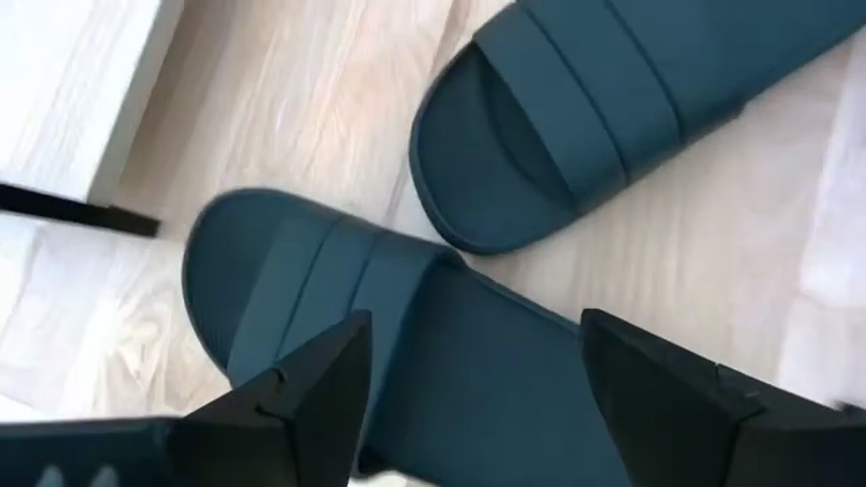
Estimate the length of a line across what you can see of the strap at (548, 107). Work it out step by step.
Real span: about 2.1 cm
Opposite edges: (529, 119), (581, 87)
Apparent span = sqrt((581 - 529)^2 + (119 - 87)^2) = 61 px
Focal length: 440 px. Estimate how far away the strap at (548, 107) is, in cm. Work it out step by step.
Distance from the camera = focal length * real span / apparent span = 440 * 2.1 / 61 = 15.1 cm
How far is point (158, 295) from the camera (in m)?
0.222
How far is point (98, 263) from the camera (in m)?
0.229
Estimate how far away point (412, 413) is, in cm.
17.4
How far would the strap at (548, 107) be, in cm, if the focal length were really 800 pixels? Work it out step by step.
Distance from the camera = focal length * real span / apparent span = 800 * 2.1 / 61 = 27.5 cm
